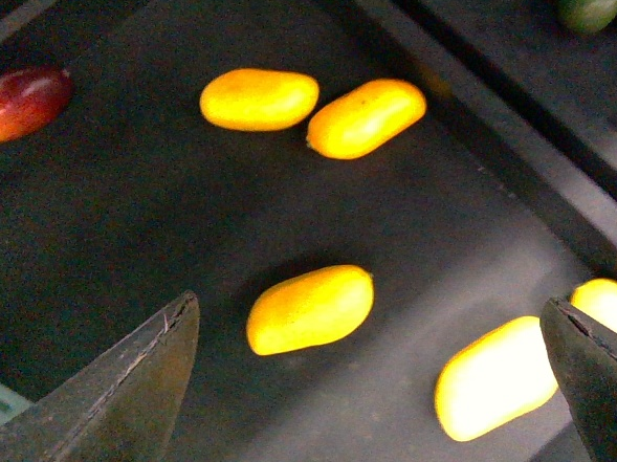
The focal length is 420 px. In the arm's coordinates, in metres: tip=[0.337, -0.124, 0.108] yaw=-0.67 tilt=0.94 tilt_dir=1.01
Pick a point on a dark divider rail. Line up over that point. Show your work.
Dark divider rail: at (503, 136)
Where the gripper would land: (389, 372)
Error right in the image ≈ 0.102 m
Error up in the image ≈ 0.183 m
Image right, in the arm's axes = (cos(yaw), sin(yaw)) = (cos(-0.67), sin(-0.67)) = (0.784, -0.621)
Image up, in the arm's axes = (-sin(yaw), cos(yaw)) = (0.621, 0.784)
Move = error right × image right + error up × image up = 0.102 × (0.784, -0.621) + 0.183 × (0.621, 0.784) = (0.194, 0.080) m
New position = tip + move = (0.337, -0.124) + (0.194, 0.080) = (0.531, -0.044) m
Length of the move = √(0.194² + 0.080²) = 0.210 m
Lined up before the move (within 0.02 m)? 0.210 ≥ 0.02, so no
